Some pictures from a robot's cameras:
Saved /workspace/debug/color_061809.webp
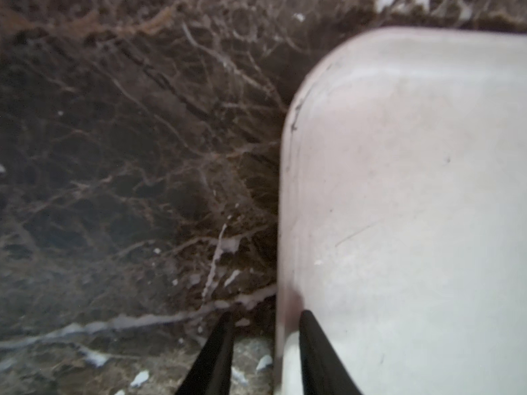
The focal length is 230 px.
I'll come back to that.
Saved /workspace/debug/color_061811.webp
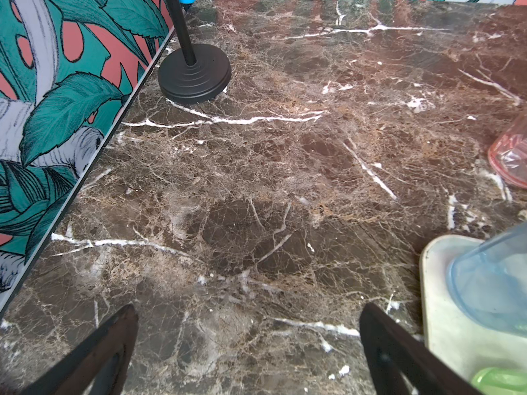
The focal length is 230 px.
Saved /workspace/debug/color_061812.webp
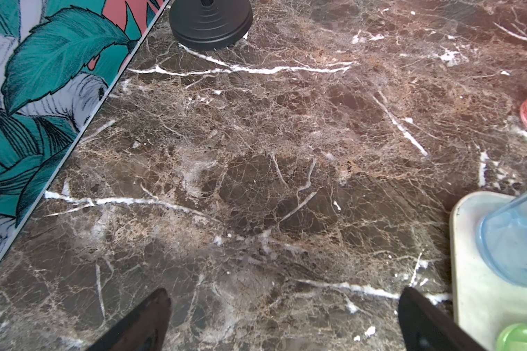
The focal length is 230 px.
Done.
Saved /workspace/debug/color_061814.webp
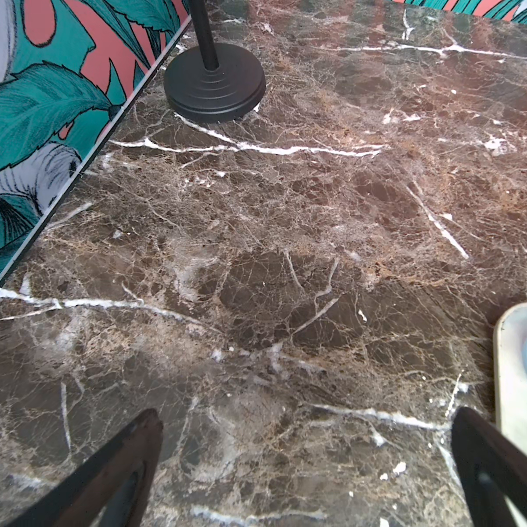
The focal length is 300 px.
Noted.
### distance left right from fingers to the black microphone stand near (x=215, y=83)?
The horizontal offset in the image from the tool tip to the black microphone stand near (x=215, y=83) is 92 mm left.

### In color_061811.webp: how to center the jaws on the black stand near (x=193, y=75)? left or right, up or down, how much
Before approaching the black stand near (x=193, y=75), the arm must first move 73 mm left and 75 mm up.

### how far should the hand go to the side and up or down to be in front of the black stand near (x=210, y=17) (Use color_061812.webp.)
To point right at the black stand near (x=210, y=17), I need to shift 88 mm left and 114 mm up.

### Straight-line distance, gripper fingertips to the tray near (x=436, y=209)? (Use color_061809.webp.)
Distance from the fingertips to the tray near (x=436, y=209): 84 mm.

